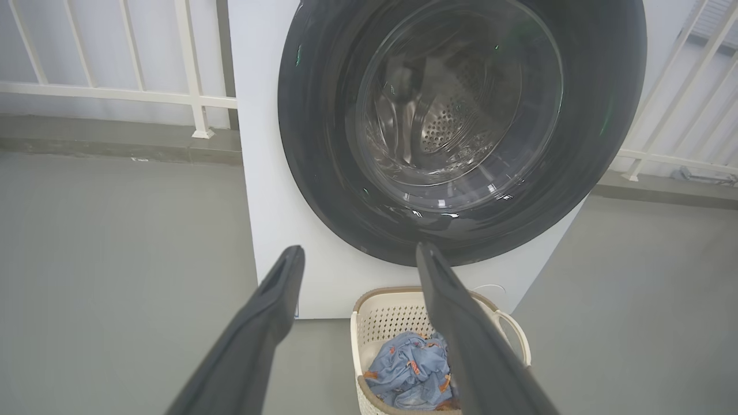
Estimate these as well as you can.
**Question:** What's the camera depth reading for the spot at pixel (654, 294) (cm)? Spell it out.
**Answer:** Eighty-three centimetres.

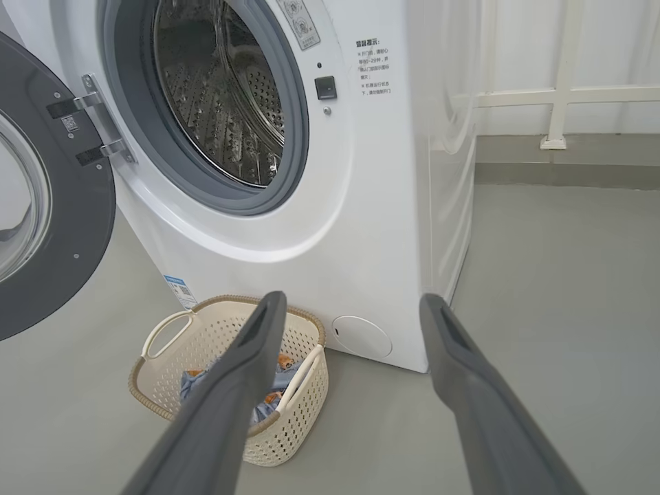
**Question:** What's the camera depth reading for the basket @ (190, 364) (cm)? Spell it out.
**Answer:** Sixty-one centimetres.

